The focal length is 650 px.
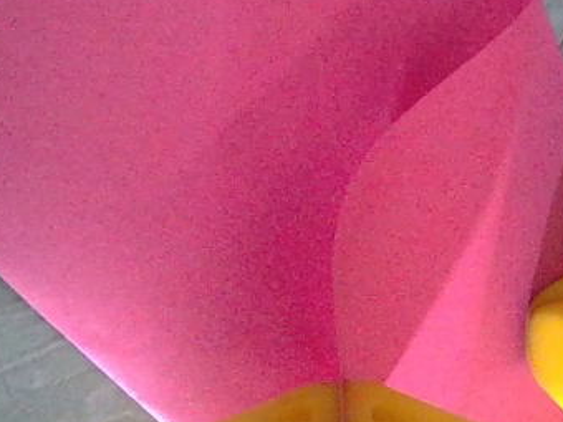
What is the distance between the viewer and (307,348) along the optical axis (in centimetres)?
10.5

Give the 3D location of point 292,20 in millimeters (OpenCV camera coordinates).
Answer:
(2, -27, 92)

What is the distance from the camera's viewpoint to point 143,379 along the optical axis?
0.093 meters

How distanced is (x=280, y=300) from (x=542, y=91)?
0.208 ft

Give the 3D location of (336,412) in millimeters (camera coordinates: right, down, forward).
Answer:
(7, 25, 80)

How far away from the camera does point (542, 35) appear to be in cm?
11.5

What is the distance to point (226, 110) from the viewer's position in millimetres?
90

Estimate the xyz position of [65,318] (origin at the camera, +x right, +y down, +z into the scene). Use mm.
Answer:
(-28, 14, 87)

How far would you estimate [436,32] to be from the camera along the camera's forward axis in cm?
10.4

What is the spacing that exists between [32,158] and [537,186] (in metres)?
0.090

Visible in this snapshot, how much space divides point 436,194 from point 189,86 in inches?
1.89

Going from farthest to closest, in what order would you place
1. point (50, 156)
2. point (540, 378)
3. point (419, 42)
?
1. point (540, 378)
2. point (419, 42)
3. point (50, 156)

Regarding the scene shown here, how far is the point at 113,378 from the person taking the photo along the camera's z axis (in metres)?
0.092

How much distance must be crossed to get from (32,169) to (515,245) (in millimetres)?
87

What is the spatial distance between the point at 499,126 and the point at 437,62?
1.9cm

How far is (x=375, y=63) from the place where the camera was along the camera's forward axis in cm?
10.0

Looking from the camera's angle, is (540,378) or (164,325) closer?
(164,325)

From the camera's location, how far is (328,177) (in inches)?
3.96

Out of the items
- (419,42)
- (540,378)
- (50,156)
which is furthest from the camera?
(540,378)

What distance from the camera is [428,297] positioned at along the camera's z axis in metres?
0.115

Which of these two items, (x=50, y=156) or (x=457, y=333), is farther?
(x=457, y=333)

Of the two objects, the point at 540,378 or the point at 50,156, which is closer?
the point at 50,156
